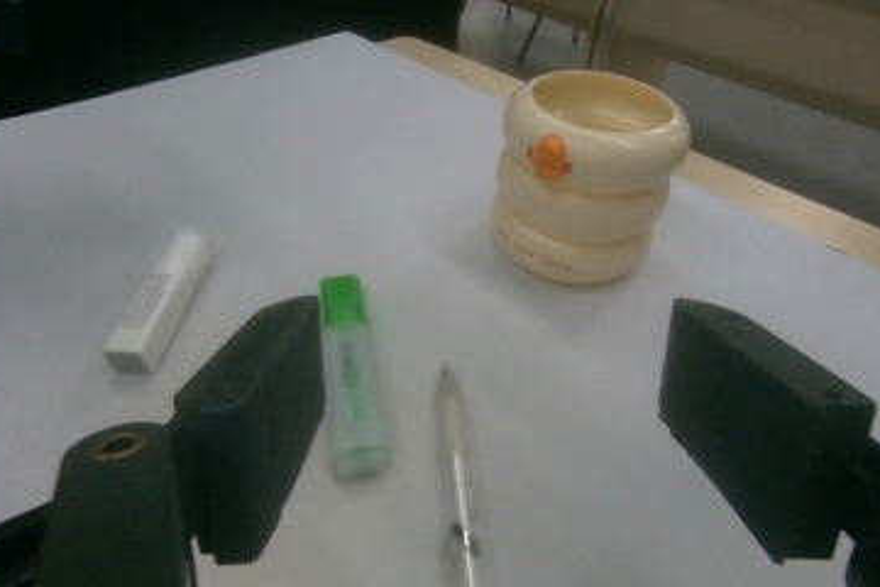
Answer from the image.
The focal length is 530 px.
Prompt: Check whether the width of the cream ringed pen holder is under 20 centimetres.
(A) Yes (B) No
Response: (A)

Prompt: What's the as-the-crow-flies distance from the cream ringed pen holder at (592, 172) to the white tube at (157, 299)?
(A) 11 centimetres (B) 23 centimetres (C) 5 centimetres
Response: (B)

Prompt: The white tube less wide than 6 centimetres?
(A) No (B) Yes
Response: (B)

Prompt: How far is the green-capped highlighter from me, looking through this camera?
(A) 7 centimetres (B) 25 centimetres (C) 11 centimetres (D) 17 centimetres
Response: (B)

